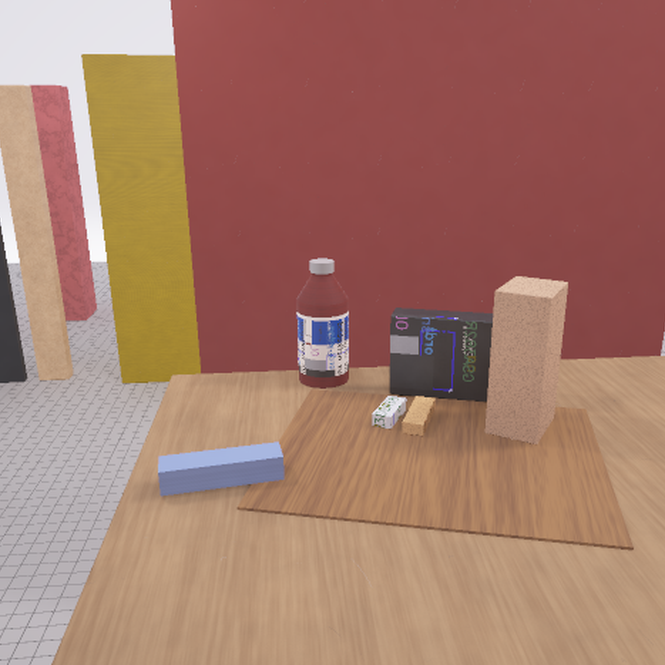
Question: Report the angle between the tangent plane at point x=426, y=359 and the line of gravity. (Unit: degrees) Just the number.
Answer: 0

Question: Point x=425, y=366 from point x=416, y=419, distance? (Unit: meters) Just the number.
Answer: 0.10

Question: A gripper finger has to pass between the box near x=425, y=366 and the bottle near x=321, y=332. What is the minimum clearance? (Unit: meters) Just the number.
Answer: 0.06

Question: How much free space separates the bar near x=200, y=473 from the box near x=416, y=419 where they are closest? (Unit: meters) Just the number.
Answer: 0.14

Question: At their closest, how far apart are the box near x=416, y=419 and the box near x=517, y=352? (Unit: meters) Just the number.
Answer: 0.06

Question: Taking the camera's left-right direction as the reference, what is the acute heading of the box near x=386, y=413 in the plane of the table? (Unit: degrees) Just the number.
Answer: 66

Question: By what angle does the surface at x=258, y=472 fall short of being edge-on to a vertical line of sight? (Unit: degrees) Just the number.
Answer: 0

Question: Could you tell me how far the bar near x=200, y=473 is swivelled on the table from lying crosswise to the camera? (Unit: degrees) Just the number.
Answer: 13

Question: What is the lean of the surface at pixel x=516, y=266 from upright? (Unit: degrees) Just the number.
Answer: 0

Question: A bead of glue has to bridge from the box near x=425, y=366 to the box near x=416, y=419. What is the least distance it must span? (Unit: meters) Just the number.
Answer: 0.03

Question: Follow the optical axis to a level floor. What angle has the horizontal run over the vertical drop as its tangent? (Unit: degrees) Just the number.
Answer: 72

